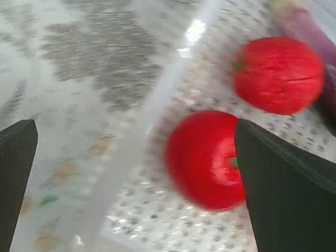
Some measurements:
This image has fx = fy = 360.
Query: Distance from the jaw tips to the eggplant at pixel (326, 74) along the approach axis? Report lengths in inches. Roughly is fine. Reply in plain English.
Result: To be level with the eggplant at pixel (326, 74), the gripper must still advance 5 in.
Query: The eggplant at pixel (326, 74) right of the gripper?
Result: Yes.
